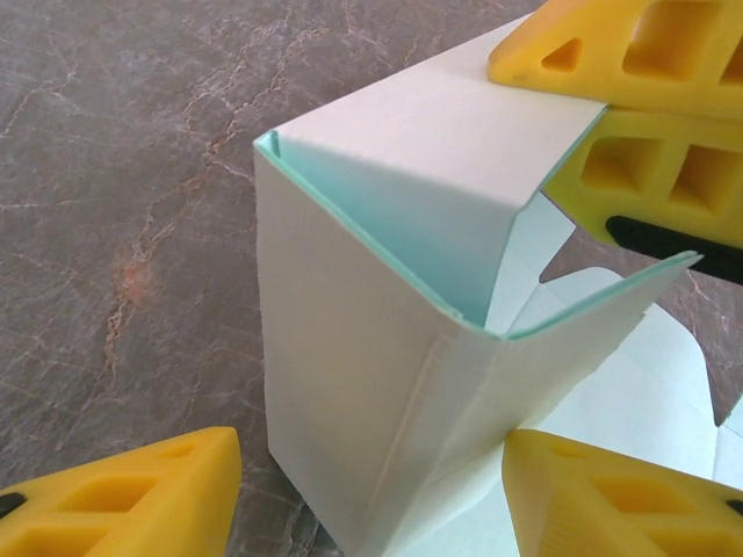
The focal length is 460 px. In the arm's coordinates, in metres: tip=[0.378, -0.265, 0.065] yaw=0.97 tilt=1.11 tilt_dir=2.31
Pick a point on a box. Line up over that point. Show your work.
Box: pixel (360, 348)
Going straight down, the gripper lands at: (371, 448)
Error right in the image ≈ -0.016 m
Error up in the image ≈ 0.005 m
Image right, in the arm's axes = (cos(yaw), sin(yaw)) = (cos(0.97), sin(0.97)) = (0.565, 0.825)
Image up, in the arm's axes = (-sin(yaw), cos(yaw)) = (-0.825, 0.565)
Move = error right × image right + error up × image up = -0.016 × (0.565, 0.825) + 0.005 × (-0.825, 0.565) = (-0.013, -0.010) m
Target = tip + move = (0.378, -0.265) + (-0.013, -0.010) = (0.365, -0.275) m
Distance to move = √((-0.013)² + (-0.010)²) = 0.016 m
Lined up before moving (within 0.02 m)? 0.016 < 0.02, so yes
